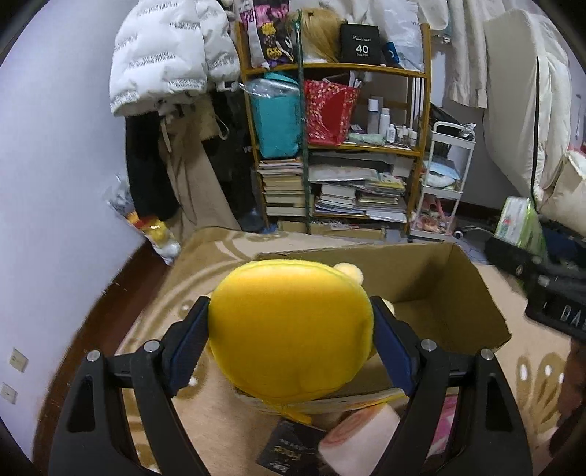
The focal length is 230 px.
The point at (391, 315) to the open cardboard box at pixel (476, 293), how far? A rough figure will do. Spell it out.
=> One hundred eighty-six millimetres.
Which has the larger depth value, the open cardboard box at pixel (476, 293) or the cluttered wooden shelf at pixel (344, 147)?
=> The cluttered wooden shelf.
How far from the camera would you say the round yellow plush toy at pixel (291, 330) is? A rough figure will do. Spell it out.
=> Ninety-four millimetres.
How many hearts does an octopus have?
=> An octopus has three hearts.
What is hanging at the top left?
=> It is a white puffy quilted jacket.
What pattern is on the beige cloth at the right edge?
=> Dark-outlined spots
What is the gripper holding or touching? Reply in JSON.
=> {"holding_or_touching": "round yellow plush object"}
